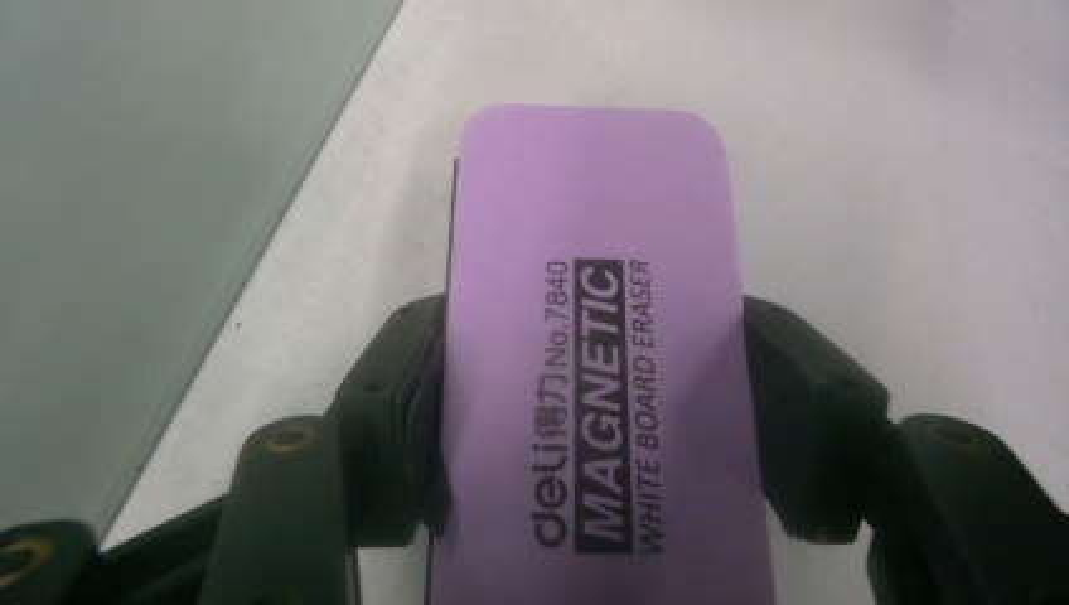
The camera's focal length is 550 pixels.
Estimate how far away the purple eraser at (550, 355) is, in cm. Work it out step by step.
Real span ≈ 4.3 cm
Endpoints: (447, 355), (742, 355)
Apparent span = 742 - 447 = 295 px
Depth = focal length × real span / apparent span = 550 × 4.3 / 295 = 8.0 cm
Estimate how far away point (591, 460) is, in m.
0.076
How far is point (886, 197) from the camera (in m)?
0.138
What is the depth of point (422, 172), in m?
0.131
